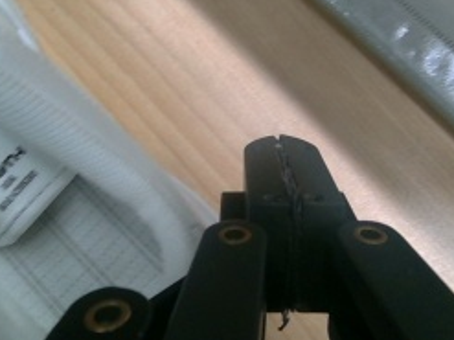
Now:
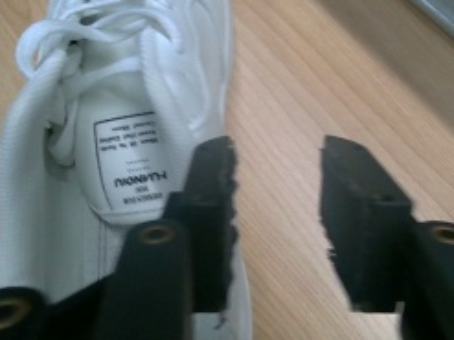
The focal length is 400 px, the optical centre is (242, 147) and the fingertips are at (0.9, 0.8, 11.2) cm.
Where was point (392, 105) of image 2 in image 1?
[268, 122]
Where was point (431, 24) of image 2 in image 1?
[314, 6]
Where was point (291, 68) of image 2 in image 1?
[141, 83]
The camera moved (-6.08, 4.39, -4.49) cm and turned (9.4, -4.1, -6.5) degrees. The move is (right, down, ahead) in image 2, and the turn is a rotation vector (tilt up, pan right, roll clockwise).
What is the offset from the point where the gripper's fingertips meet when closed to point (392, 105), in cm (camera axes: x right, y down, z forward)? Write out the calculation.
Match in image 1: (268, 122)
Lens distortion: small
With the camera's turn undone = (268, 122) rotated by (-9.4, 4.1, 6.5) degrees = (296, 193)
Parallax in x = 296 − 392 = -96 px
Pixels from centre = 296 − 242 = 54 px
Depth = (focal length × move right − pixels from centre × move ahead) ÷ parallax = (400 × (-6.08) − 54 × (-4.49)) ÷ (-96) = (-2432 − (-242.46)) ÷ (-96) = -2189.54 ÷ (-96) = 22.8 cm
Right of the camera = (x − centre x) × depth ÷ focal length = (392 − 242) × 22.8 ÷ 400 = 8.6 cm
Down from the camera = (y − centre y) × depth ÷ focal length = (105 − 147) × 22.8 ÷ 400 = -2.4 cm
Offset = (right, down, depth) − fingertips = (8.6, -2.4, 22.8) − (0.9, 0.8, 11.2) = (7.7, -3.2, 11.6) cm
Between the fingers? no
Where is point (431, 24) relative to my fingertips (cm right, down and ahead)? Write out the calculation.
Match in image 1: (314, 6)
Lens distortion: small
With the camera's turn undone = (314, 6) rotated by (-9.4, 4.1, 6.5) degrees = (352, 85)
Parallax in x = 352 − 431 = -79 px
Pixels from centre = 352 − 242 = 110 px
Depth = (focal length × move right − pixels from centre × move ahead) ÷ parallax = (400 × (-6.08) − 110 × (-4.49)) ÷ (-79) = (-2432 − (-493.9)) ÷ (-79) = -1938.1 ÷ (-79) = 24.5 cm
Right of the camera = (x − centre x) × depth ÷ focal length = (431 − 242) × 24.5 ÷ 400 = 11.6 cm
Down from the camera = (y − centre y) × depth ÷ focal length = (24 − 147) × 24.5 ÷ 400 = -7.5 cm
Offset = (right, down, depth) − fingertips = (11.6, -7.5, 24.5) − (0.9, 0.8, 11.2) = (10.7, -8.3, 13.3) cm
Between the fingers? no
